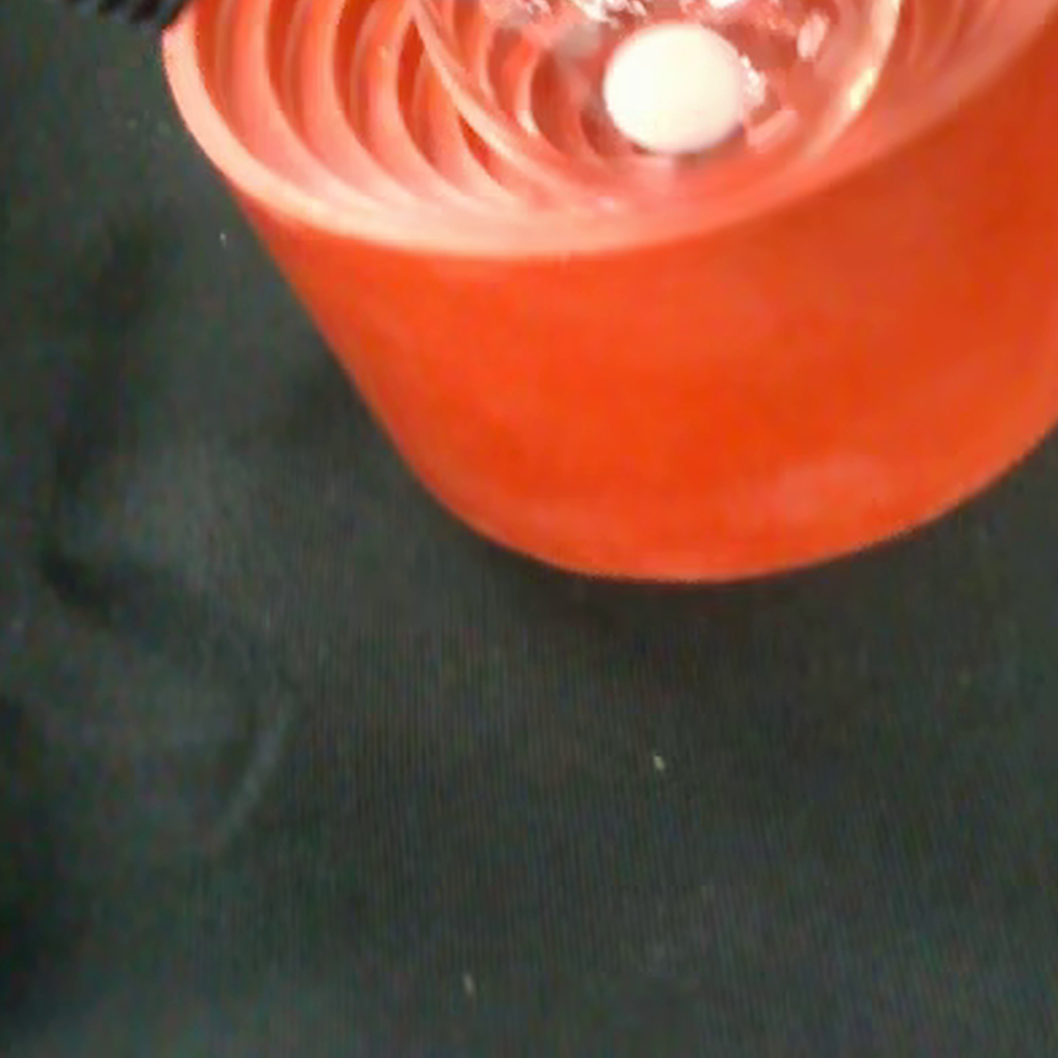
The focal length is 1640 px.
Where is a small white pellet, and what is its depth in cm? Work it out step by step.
Position in the image: (679, 90)
Edges: (604, 90), (747, 90)
Size in pixels = 747 - 604 = 143 px
True size ~ 1.3 cm
Distance from the camera = focal length * true size / size in pixels = 1640 * 1.3 / 143 = 14.9 cm
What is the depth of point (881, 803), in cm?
15.0
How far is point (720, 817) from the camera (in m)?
0.152
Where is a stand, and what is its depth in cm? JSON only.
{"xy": [725, 348], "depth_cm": 14.1}
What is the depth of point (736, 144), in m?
0.151
